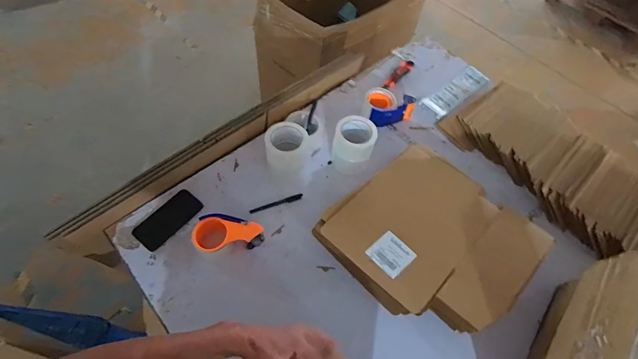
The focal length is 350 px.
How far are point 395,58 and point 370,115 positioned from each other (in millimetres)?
316

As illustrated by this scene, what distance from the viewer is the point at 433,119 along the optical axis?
109.0 centimetres

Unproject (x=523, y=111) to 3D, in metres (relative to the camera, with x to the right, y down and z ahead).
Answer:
(0.649, -0.215, 1.100)

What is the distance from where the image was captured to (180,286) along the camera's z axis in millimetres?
779

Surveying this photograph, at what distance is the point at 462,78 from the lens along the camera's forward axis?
3.982 ft

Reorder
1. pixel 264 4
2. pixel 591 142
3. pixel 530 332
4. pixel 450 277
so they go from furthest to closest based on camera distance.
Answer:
1. pixel 264 4
2. pixel 591 142
3. pixel 530 332
4. pixel 450 277

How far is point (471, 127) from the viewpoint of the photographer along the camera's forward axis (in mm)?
1010

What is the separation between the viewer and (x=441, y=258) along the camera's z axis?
749mm

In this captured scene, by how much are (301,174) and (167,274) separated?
0.42 metres

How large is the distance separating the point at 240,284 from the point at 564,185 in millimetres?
862

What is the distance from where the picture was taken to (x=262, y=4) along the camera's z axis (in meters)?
1.50

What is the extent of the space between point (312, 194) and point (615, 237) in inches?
29.36

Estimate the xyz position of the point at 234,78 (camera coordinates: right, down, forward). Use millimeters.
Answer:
(-668, -801, 2748)

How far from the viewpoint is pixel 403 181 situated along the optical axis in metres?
0.85

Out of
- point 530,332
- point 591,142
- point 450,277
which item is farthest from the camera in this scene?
point 591,142

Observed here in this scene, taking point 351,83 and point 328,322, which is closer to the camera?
point 328,322

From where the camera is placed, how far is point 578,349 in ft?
1.92

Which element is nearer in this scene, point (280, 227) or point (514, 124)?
point (280, 227)

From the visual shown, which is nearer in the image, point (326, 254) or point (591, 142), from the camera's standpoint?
point (326, 254)

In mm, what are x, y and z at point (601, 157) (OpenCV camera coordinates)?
(785, -61, 963)

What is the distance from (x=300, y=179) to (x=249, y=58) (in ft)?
6.83

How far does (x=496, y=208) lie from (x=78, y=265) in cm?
180.8

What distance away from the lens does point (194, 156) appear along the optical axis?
912 millimetres
